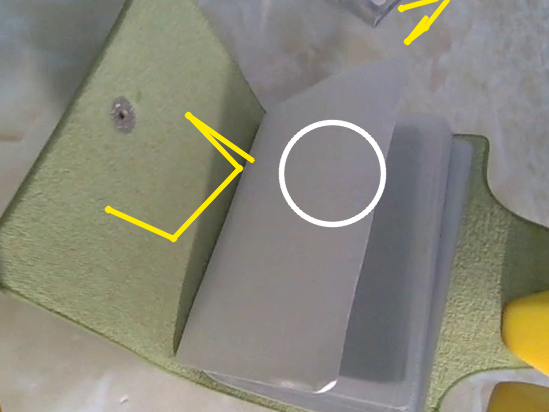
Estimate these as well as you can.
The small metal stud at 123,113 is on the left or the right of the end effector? left
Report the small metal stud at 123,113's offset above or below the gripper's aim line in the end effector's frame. up 42 millimetres
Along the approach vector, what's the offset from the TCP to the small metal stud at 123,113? approx. 58 millimetres
